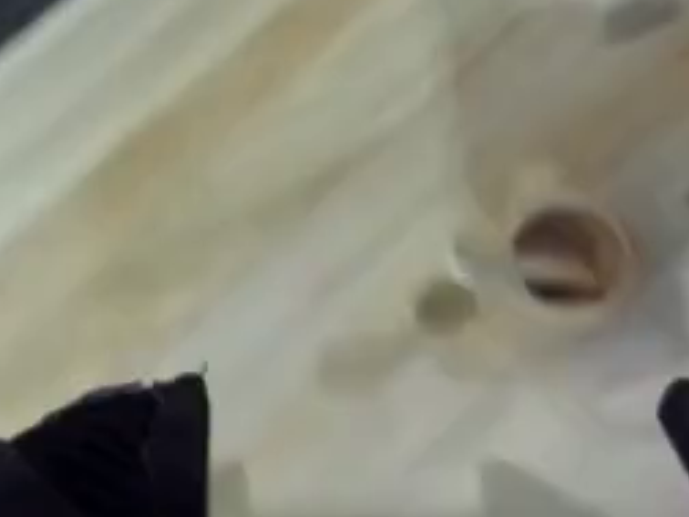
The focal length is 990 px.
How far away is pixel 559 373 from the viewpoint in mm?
452

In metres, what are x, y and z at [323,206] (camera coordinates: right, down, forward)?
(-0.011, -0.025, 0.483)

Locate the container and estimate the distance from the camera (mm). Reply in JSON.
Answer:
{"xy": [567, 258], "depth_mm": 446}

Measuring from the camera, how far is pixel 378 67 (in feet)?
1.672

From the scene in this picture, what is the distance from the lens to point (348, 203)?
48.3 cm

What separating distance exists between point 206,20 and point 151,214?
0.365 ft

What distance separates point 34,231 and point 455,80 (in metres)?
0.220

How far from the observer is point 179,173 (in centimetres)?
48.9

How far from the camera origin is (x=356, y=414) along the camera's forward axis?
17.58 inches

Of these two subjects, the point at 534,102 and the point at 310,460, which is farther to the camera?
the point at 534,102

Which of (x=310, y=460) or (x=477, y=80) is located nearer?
(x=310, y=460)

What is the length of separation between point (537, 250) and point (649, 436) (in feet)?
0.307

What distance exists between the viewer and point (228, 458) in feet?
1.441

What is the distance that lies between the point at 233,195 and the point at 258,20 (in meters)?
0.099

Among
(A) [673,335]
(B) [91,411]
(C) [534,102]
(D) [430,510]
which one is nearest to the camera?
(B) [91,411]

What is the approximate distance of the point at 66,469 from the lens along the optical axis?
159mm

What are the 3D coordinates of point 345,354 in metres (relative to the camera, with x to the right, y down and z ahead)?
(0.000, 0.044, 0.457)

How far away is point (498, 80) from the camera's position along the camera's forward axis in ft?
1.660
